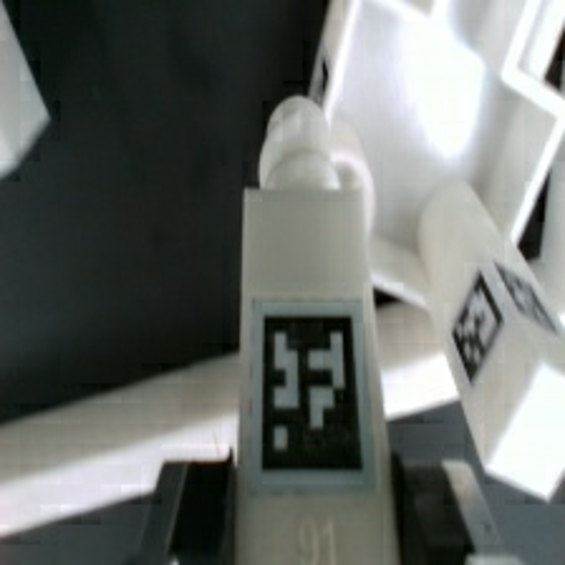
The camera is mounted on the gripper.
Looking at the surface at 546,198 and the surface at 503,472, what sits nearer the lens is the surface at 503,472.
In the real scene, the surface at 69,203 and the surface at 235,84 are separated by 8.9 cm, point to point.
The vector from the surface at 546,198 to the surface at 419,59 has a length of 9.0 cm.
